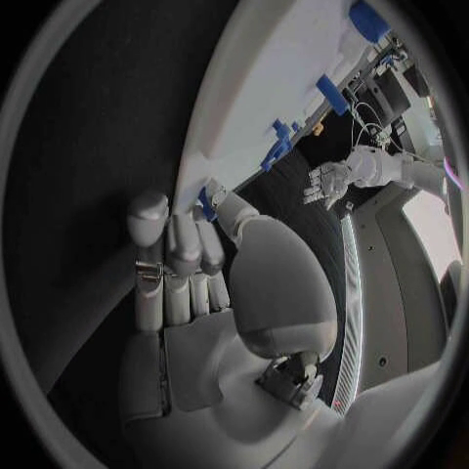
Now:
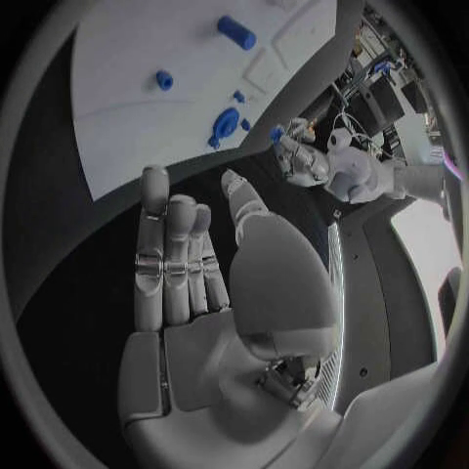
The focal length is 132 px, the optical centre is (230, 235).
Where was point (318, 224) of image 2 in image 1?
[331, 217]
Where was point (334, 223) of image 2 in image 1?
[347, 215]
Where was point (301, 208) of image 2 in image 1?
[315, 203]
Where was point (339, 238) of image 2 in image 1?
[353, 230]
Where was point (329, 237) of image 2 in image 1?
[343, 230]
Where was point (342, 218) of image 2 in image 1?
[355, 210]
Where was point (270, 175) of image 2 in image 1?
[284, 173]
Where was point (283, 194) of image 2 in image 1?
[298, 192]
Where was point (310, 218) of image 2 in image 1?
[324, 212]
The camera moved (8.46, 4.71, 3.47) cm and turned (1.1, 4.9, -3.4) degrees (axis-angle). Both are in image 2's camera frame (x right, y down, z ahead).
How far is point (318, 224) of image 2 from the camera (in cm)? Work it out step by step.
Match in image 1: (331, 217)
Lens distortion: too large to triangulate
Estimated depth ≈ 214.3 cm
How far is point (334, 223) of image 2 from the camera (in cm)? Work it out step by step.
Match in image 1: (347, 215)
Lens distortion: too large to triangulate
Estimated depth ≈ 227.4 cm
